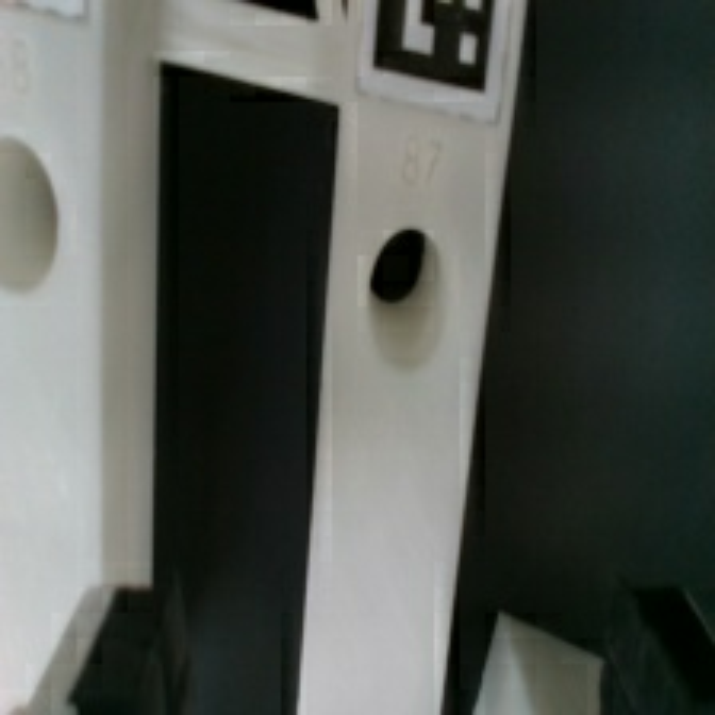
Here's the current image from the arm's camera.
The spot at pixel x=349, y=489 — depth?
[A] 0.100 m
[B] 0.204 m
[A] 0.100 m
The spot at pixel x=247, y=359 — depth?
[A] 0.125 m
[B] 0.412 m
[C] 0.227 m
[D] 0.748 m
[A] 0.125 m
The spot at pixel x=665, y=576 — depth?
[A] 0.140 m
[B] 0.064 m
[A] 0.140 m
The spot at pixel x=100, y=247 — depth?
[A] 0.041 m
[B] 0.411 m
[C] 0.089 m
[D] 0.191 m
[C] 0.089 m
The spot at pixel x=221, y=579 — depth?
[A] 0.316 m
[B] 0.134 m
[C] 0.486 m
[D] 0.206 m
[B] 0.134 m
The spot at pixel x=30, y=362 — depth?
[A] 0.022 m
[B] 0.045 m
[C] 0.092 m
[C] 0.092 m
